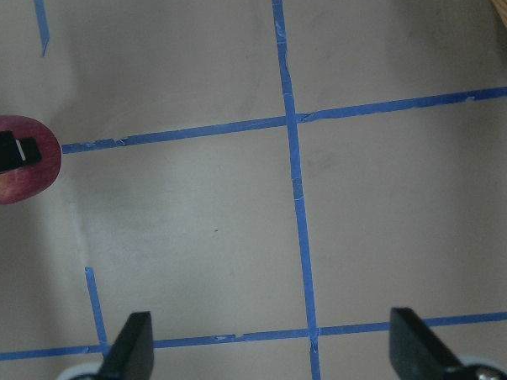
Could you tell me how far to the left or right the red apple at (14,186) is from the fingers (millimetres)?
Left 199 millimetres

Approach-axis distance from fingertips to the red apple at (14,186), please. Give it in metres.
Approx. 0.168 metres

